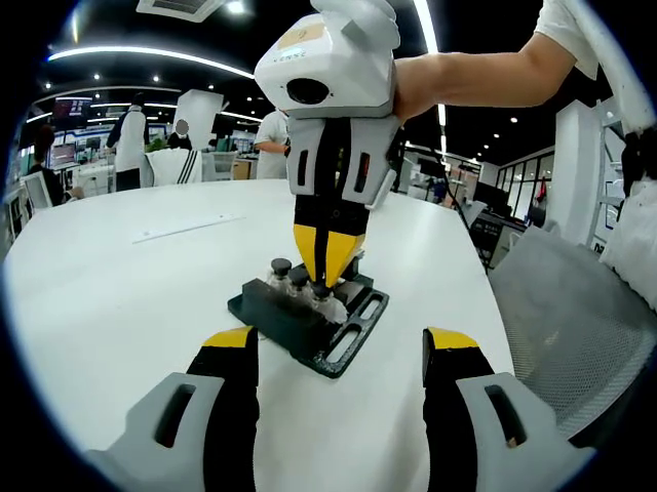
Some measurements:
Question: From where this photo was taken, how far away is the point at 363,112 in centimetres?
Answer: 11.6 cm

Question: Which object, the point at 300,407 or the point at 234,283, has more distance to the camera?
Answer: the point at 234,283

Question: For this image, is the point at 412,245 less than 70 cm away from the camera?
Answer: yep

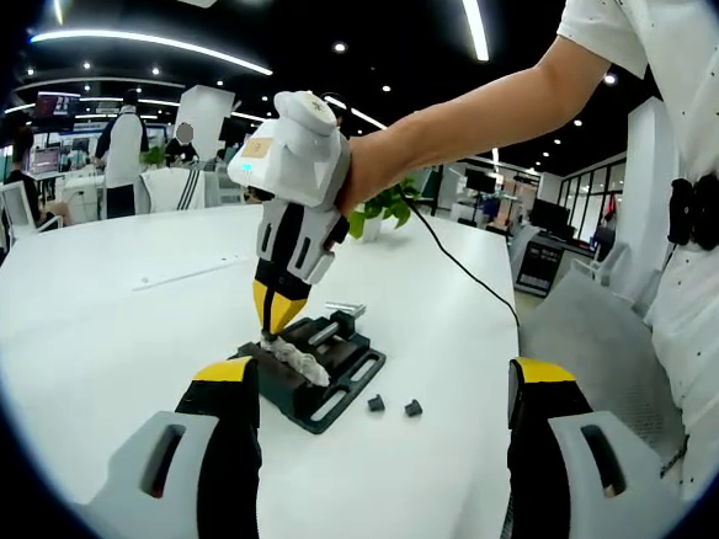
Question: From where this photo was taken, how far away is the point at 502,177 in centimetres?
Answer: 545.2 cm

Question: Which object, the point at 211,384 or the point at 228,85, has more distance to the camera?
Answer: the point at 228,85

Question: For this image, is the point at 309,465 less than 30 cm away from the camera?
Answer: yep

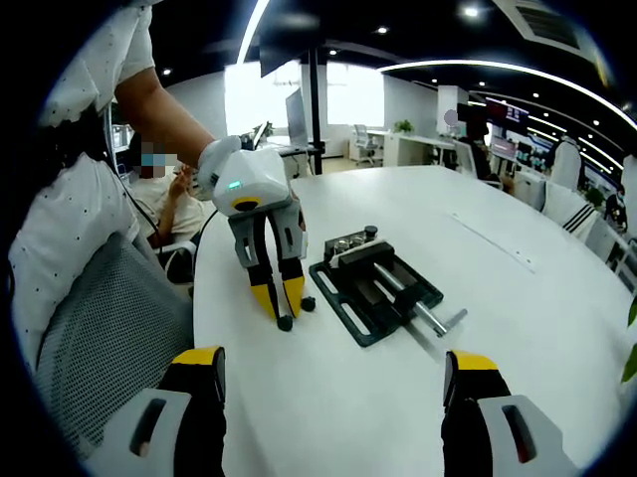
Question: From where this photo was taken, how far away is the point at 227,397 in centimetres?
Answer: 16.0 cm

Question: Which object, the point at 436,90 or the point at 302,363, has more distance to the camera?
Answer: the point at 436,90

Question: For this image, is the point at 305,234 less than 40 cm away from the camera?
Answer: yep

